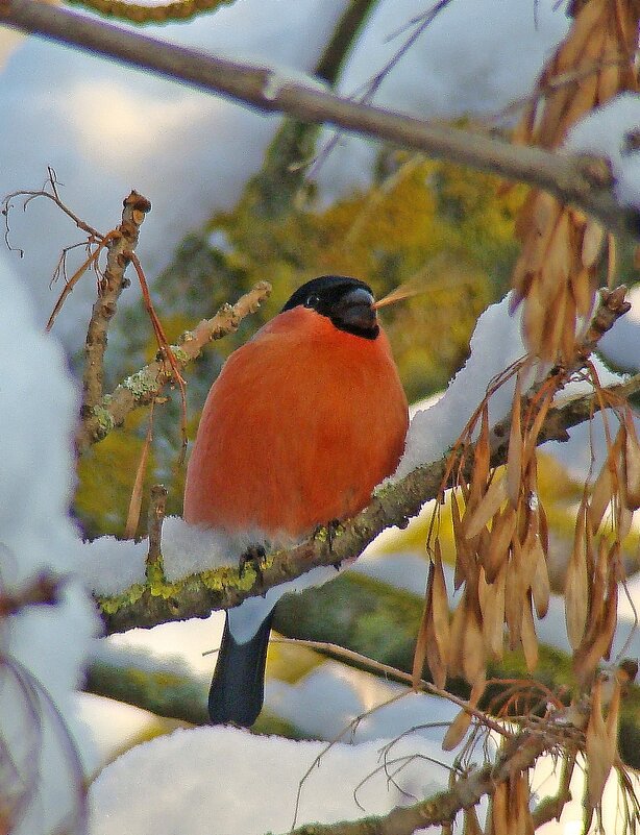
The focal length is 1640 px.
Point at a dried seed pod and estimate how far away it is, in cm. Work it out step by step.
Location: (576, 584)
Edge pixels: (574, 648), (583, 499)
Span in pixels = √((583 − 574)² + (648 − 499)²) = 149 px
True span ≈ 4.3 cm
Distance from the camera = focal length × true span / span in pixels = 1640 × 4.3 / 149 = 47.3 cm
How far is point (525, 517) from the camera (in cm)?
48.1
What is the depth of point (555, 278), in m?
0.451
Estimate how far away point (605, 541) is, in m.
0.483
